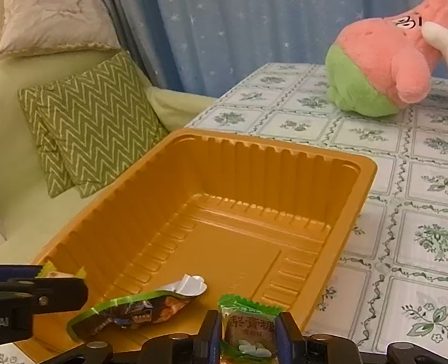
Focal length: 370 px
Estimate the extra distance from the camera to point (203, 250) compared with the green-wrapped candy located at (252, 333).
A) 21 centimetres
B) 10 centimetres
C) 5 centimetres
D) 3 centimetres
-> A)
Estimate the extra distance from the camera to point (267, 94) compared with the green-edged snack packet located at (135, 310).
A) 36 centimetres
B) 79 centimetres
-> A)
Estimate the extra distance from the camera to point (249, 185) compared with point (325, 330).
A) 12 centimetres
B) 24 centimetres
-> A)
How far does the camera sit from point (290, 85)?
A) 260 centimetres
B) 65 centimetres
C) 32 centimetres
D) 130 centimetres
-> B)
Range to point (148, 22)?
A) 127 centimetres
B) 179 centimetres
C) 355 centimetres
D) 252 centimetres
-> A)
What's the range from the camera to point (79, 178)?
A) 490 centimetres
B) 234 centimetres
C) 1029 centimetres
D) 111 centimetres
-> D)
